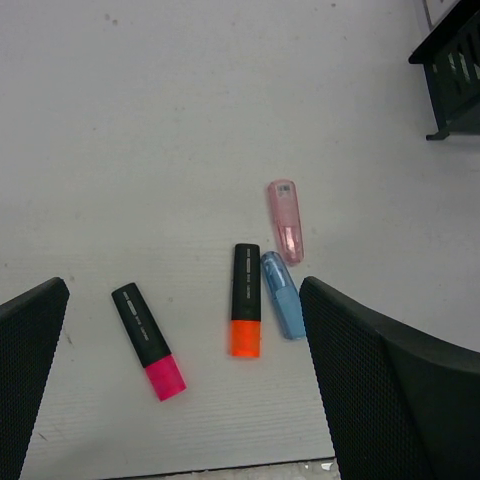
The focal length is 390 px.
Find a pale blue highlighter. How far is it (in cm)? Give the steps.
Location: (284, 294)
Edges: (268, 251), (299, 338)
Apparent size = √((299 − 268)² + (338 − 251)²) = 92 px
Physical size ≈ 8.5 cm
Distance from the camera = focal length × physical size / apparent size = 390 × 8.5 / 92 = 36.0 cm
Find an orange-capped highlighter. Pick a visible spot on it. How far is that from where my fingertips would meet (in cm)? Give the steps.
Where the fingertips would meet: pixel (178, 307), depth ≈ 14.8 cm
Orange-capped highlighter: pixel (246, 284), depth ≈ 36.0 cm
Forward = object depth − fingertip depth = 36.0 − 14.8 = 21.2 cm
Right of the fingertips ≈ 5.1 cm
Down from the fingertips ≈ 1.4 cm
Distance = √(forward² + right² + down²) = √(21.2² + 5.1² + 1.4²) = 21.8 cm
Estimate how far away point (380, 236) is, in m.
0.400
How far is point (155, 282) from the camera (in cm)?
36.6
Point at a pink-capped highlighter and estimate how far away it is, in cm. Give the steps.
Location: (281, 190)
Edges: (280, 180), (294, 264)
Apparent size = √((294 − 280)² + (264 − 180)²) = 85 px
Physical size ≈ 8.5 cm
Distance from the camera = focal length × physical size / apparent size = 390 × 8.5 / 85 = 39.0 cm
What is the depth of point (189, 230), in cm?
38.1
